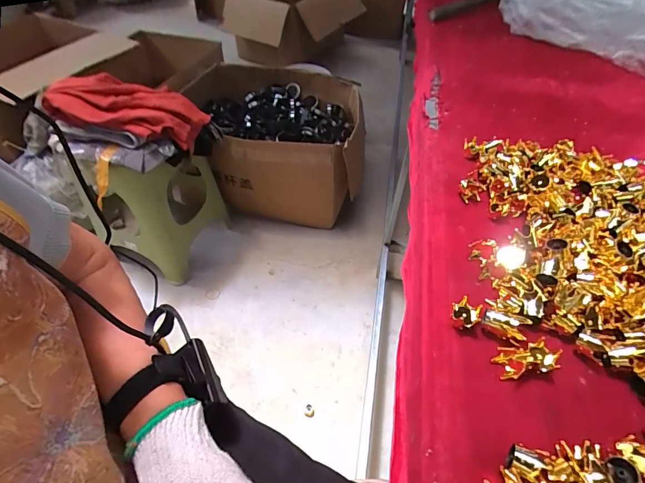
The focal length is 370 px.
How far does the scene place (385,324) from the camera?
117.7 cm

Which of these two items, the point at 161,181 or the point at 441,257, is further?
the point at 161,181

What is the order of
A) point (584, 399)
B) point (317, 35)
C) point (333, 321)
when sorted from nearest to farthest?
point (584, 399), point (333, 321), point (317, 35)

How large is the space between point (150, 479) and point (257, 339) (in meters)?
0.88

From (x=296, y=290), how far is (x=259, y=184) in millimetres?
403

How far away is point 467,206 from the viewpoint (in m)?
0.49

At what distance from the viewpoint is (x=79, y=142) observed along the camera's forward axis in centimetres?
94.0

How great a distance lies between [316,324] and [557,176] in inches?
33.24

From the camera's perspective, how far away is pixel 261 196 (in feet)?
4.55

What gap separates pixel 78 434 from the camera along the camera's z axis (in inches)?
10.20

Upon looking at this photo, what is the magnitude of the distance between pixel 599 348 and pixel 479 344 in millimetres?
108

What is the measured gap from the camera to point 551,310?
369 mm

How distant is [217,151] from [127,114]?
1.082 feet

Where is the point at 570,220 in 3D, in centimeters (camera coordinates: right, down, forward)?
(30.3, -2.6, 45.2)

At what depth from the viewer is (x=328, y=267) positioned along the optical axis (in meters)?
1.37

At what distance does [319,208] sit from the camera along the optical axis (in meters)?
1.42

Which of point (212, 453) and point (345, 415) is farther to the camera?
point (345, 415)

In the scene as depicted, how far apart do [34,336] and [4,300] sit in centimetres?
5.6

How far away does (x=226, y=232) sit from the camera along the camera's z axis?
1.39 meters

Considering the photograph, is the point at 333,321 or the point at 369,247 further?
the point at 369,247

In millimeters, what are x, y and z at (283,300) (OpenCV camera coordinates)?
(-133, 200, 1253)

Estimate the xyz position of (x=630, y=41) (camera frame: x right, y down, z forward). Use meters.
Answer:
(0.624, -0.405, 0.751)

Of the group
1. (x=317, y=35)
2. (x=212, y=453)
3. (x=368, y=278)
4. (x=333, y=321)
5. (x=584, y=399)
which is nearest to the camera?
(x=212, y=453)
